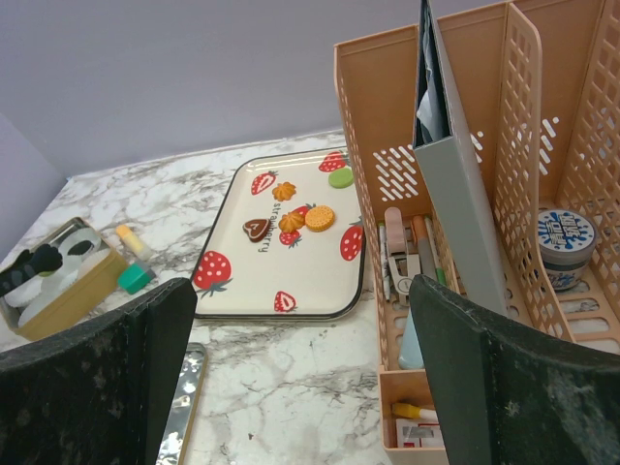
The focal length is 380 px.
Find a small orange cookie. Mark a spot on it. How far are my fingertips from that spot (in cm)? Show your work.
Where the fingertips would meet: at (298, 285), depth ≈ 14.9 cm
Small orange cookie: at (322, 217), depth ≈ 59.6 cm
Ahead = object depth - fingertip depth = 59.6 - 14.9 = 44.7 cm
Right of the fingertips ≈ 2.0 cm
Down from the fingertips ≈ -4.7 cm
Distance = √(ahead² + right² + down²) = √(44.7² + 2.0² + (-4.7)²) = 45.0 cm
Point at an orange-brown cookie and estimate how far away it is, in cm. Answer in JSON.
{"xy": [292, 222], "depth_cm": 61.3}
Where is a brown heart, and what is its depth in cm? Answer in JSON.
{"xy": [257, 228], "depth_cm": 62.7}
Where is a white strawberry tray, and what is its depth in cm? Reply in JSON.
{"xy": [302, 275], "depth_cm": 54.2}
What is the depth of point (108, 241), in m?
0.731
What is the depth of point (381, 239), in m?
0.515
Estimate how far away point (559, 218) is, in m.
0.406
